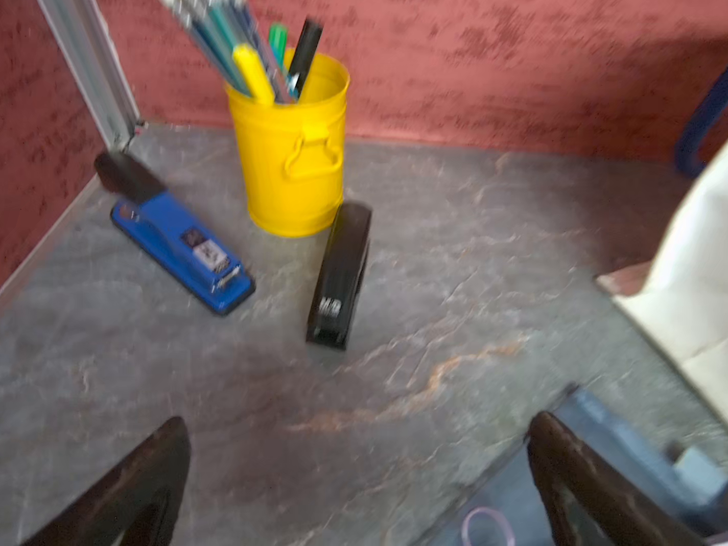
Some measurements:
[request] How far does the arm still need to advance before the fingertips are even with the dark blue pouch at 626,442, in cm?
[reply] Approximately 7.5 cm
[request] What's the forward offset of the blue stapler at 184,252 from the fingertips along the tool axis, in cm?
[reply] Approximately 14.4 cm
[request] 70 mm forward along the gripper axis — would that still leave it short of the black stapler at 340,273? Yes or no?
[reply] Yes
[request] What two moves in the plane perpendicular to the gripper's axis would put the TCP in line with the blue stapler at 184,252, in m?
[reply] 0.120 m to the left / 0.027 m down
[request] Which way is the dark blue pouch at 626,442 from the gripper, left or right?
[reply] Right
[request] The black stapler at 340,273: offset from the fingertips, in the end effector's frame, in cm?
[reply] 1.3 cm to the left / 4.0 cm down / 13.9 cm forward
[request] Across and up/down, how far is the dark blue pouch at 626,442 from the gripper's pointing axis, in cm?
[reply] 16.7 cm to the right / 11.7 cm down
